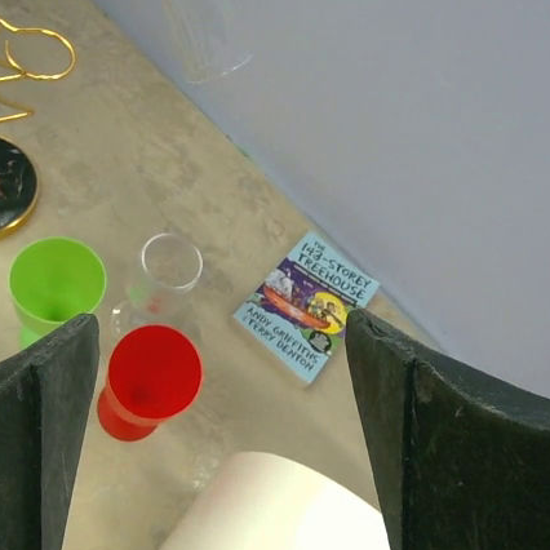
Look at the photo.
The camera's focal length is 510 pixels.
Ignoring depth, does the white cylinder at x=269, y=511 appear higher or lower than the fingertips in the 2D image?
lower
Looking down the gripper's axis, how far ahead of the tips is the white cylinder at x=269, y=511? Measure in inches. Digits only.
0.3
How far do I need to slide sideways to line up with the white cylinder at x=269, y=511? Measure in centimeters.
3.6 right
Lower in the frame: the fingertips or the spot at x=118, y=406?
the spot at x=118, y=406
